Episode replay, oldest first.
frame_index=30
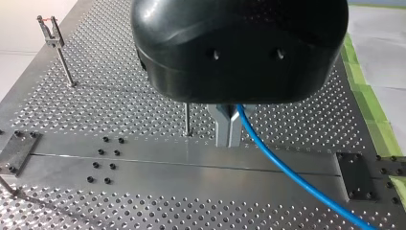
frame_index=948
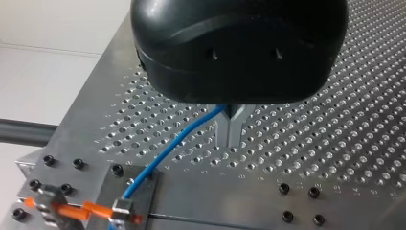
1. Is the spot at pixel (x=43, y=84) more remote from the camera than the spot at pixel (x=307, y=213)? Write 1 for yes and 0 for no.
1
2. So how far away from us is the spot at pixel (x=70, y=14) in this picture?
about 1.387 m
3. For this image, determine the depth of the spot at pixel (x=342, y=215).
about 0.288 m
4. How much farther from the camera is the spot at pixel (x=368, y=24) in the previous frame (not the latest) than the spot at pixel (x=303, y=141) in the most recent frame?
0.554 m
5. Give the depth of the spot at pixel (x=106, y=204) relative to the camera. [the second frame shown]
about 0.273 m
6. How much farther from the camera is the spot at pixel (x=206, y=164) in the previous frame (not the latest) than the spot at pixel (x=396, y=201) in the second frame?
0.239 m
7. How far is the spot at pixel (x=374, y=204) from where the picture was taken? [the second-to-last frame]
about 0.495 m
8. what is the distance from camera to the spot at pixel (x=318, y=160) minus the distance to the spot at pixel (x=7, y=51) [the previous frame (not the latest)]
about -1.261 m
